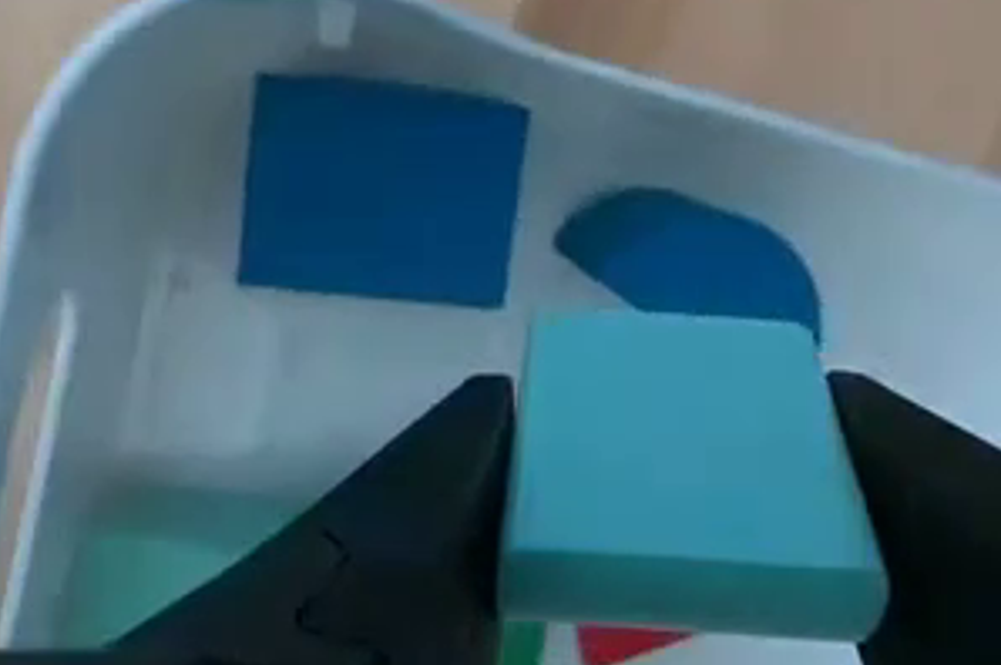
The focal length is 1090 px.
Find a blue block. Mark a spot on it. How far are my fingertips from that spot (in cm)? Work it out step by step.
Where the fingertips would meet: at (653, 433), depth ≈ 11.0 cm
Blue block: at (384, 162), depth ≈ 15.7 cm
Ahead = object depth − fingertip depth = 15.7 − 11.0 = 4.7 cm
Right of the fingertips ≈ -3.4 cm
Down from the fingertips ≈ -3.1 cm
Total distance = √(ahead² + right² + down²) = √(4.7² + (-3.4)² + (-3.1)²) = 6.6 cm
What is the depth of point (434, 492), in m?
0.078
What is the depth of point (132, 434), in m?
0.178
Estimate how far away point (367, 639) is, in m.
0.059
